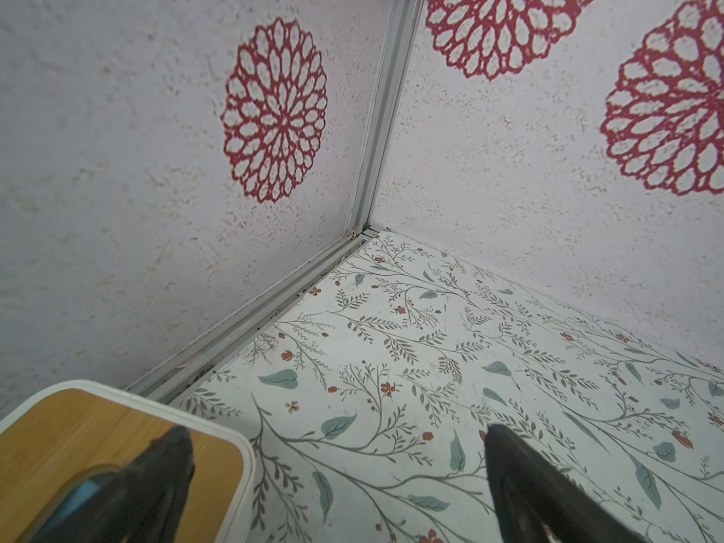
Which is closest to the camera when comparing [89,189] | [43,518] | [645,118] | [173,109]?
[43,518]

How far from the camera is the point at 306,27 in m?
0.299

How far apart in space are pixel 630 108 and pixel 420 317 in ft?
1.193

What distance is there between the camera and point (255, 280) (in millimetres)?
385

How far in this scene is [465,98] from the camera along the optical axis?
18.55 inches

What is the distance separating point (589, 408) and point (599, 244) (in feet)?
0.836

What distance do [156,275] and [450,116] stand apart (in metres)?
0.458

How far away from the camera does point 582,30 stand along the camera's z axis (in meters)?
0.394

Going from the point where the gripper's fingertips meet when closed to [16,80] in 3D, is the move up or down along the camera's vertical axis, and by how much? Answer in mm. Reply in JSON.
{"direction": "up", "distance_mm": 139}

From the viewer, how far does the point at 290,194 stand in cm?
38.2

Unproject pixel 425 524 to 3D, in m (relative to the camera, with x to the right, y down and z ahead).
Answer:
(0.040, 0.153, 0.201)

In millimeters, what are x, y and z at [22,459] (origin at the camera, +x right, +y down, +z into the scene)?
(-151, 78, 125)

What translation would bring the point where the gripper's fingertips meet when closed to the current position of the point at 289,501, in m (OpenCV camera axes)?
(-0.039, 0.087, 0.098)

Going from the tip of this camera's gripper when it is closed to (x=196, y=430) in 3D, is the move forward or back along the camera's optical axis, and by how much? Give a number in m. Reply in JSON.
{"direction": "forward", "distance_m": 0.060}

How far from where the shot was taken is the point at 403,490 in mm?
214

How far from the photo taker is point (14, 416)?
0.137 metres

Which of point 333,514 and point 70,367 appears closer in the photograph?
point 333,514

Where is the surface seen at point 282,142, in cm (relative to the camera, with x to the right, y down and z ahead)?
(-9.1, -13.5, 33.3)

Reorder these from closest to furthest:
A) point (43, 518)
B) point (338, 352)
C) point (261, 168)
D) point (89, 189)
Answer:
point (43, 518) < point (89, 189) < point (338, 352) < point (261, 168)

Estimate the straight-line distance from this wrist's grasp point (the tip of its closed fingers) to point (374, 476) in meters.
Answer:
0.150

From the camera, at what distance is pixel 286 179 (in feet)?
1.197

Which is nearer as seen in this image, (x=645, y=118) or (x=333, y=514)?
(x=333, y=514)

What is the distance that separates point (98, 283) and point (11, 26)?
14.5cm

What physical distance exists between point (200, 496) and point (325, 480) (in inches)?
3.73

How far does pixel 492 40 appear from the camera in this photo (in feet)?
1.419

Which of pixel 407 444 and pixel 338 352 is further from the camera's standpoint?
pixel 338 352

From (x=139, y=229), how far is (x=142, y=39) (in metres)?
0.120
